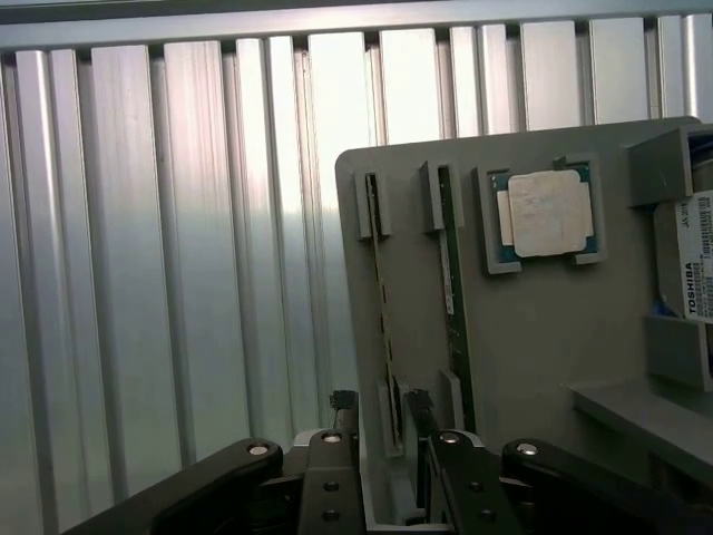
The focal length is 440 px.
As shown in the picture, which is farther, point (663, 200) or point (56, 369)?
point (56, 369)

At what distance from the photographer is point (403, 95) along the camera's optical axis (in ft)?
0.80

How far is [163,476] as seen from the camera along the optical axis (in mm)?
243

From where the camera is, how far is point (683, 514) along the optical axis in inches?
3.01

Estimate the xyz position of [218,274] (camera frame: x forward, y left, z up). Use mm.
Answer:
(243, 76, -1)

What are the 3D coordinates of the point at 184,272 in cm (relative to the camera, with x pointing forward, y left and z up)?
(24.3, 9.5, 0.0)

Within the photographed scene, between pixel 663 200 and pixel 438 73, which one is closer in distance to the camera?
pixel 663 200

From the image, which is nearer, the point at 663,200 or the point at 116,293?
the point at 663,200

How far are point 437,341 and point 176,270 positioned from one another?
14.9cm

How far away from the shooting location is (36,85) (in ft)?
0.79

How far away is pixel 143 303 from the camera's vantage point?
9.54 inches

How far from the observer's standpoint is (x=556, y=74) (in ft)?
0.81

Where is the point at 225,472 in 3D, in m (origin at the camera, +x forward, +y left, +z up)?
(0.089, 0.027, -0.041)

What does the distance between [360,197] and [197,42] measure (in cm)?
12.8

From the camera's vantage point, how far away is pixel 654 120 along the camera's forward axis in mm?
244

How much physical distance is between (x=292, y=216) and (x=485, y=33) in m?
0.15

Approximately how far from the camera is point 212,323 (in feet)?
0.80

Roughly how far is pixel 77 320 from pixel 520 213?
247mm

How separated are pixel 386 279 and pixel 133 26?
19.8 centimetres

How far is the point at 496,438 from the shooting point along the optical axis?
0.782ft

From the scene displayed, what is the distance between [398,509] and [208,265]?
0.16 metres
